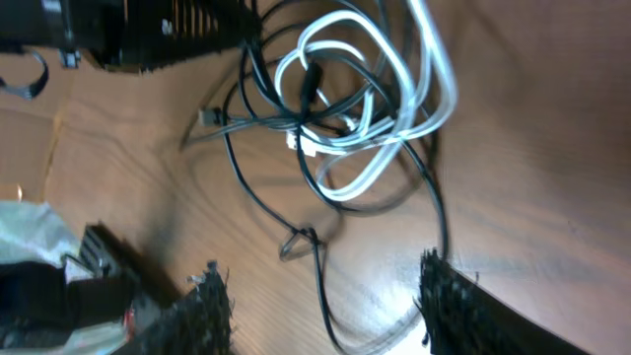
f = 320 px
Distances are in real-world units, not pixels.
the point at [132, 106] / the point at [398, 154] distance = 48.7 centimeters
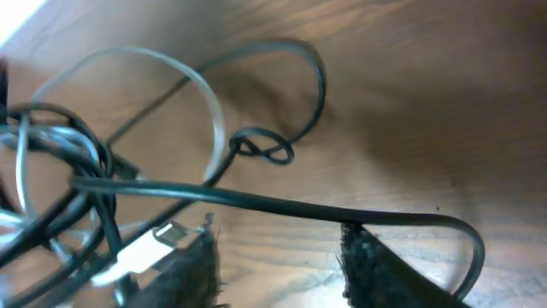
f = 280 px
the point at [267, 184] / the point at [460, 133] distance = 13.9 centimeters
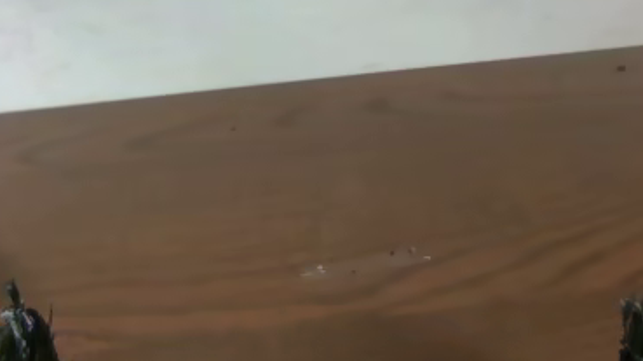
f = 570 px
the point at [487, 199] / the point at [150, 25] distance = 36.7 centimeters
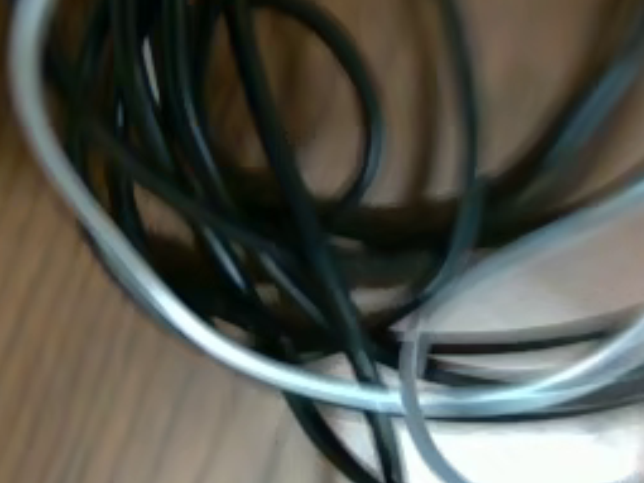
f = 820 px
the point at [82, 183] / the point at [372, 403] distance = 7.6 centimeters
